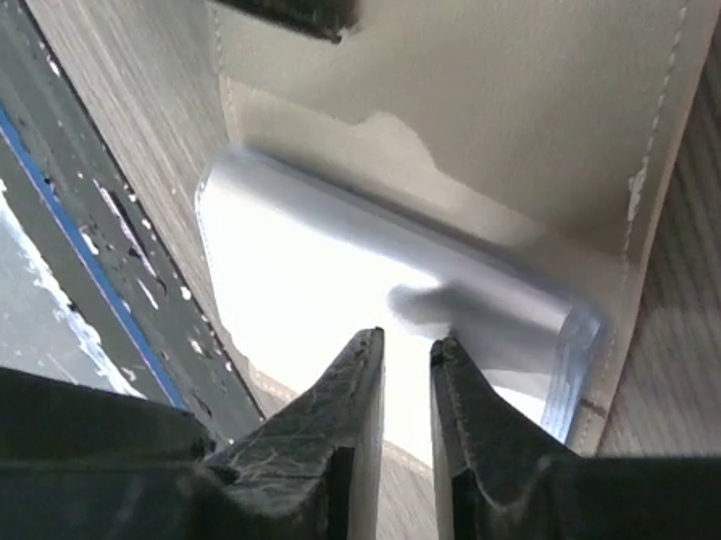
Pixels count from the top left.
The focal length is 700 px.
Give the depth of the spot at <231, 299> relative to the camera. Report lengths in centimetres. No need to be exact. Approximately 19 cm
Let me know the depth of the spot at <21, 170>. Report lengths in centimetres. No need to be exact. Approximately 28 cm
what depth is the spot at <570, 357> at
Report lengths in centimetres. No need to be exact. Approximately 13 cm
